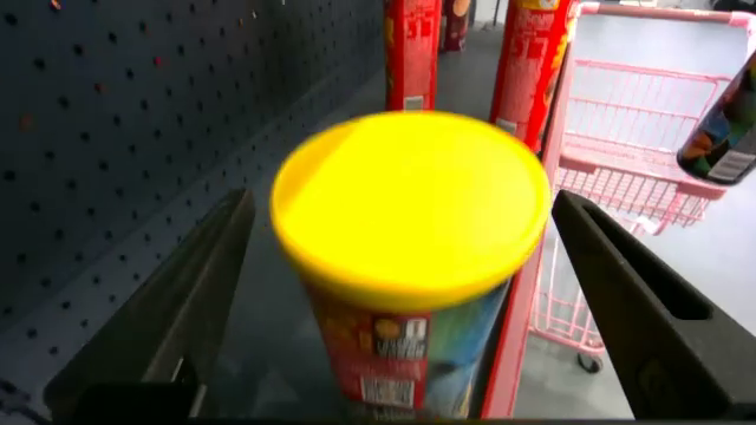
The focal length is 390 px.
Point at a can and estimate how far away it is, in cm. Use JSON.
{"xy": [405, 70], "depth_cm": 46.8}
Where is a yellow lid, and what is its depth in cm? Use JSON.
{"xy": [410, 198], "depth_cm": 10.3}
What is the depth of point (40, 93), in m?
0.251
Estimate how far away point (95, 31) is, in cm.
27.0
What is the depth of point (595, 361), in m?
1.231
